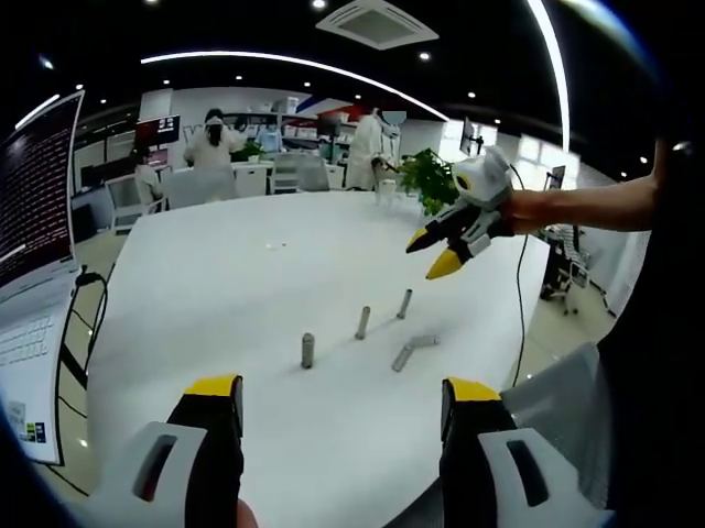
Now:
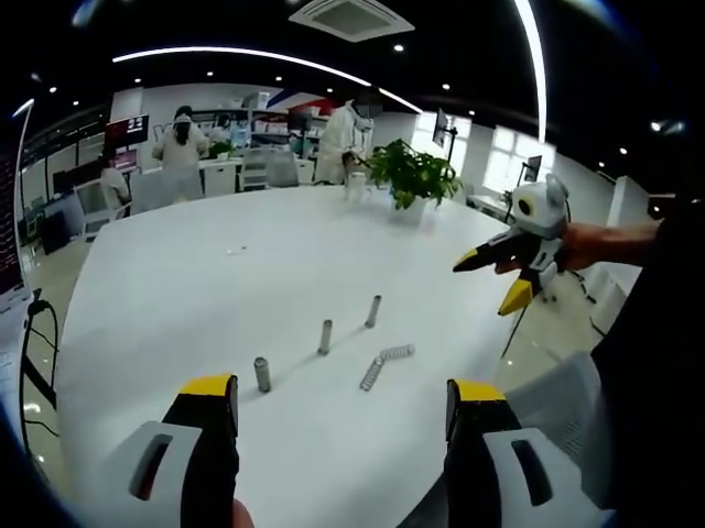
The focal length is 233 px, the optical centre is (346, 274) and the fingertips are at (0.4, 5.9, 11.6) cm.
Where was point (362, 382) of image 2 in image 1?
[394, 365]
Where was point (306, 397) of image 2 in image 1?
[344, 375]
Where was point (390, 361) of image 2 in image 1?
[419, 348]
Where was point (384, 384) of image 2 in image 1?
[413, 369]
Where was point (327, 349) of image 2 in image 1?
[363, 334]
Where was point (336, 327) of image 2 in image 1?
[372, 315]
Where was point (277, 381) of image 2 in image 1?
[317, 359]
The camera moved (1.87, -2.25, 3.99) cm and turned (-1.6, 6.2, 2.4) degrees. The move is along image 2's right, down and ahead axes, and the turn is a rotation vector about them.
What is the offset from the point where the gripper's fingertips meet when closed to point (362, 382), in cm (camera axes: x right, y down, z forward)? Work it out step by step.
Same point in image 1: (394, 365)
Lens distortion: too large to triangulate
Depth by eye ≈ 27.7 cm
Right of the camera ≈ 2.1 cm
Down from the camera ≈ 13.9 cm
From the fingertips = (right, down, depth) − fingertips = (2.1, 13.9, 27.7) − (0.4, 5.9, 11.6) = (1.7, 8.0, 16.1) cm
Would the fingertips close on that exact spot? no
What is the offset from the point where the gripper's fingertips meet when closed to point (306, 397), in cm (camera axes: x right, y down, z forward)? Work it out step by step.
Same point in image 1: (344, 375)
Lens distortion: too large to triangulate
Depth by eye ≈ 24.8 cm
Right of the camera ≈ -4.8 cm
Down from the camera ≈ 14.8 cm
From the fingertips = (right, down, depth) − fingertips = (-4.8, 14.8, 24.8) − (0.4, 5.9, 11.6) = (-5.2, 8.9, 13.2) cm
Would the fingertips close on that exact spot? no
